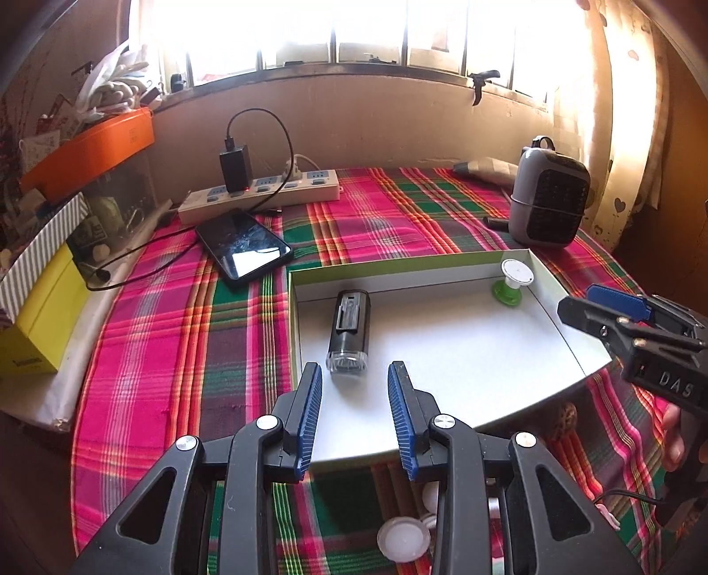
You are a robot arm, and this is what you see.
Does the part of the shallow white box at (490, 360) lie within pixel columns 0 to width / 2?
no
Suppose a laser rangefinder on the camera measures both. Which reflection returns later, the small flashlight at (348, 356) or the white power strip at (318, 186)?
the white power strip
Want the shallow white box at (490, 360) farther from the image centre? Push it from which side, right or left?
left
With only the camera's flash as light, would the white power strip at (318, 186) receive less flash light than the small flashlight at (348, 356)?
yes
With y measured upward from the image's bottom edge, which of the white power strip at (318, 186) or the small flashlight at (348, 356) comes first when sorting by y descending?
the white power strip
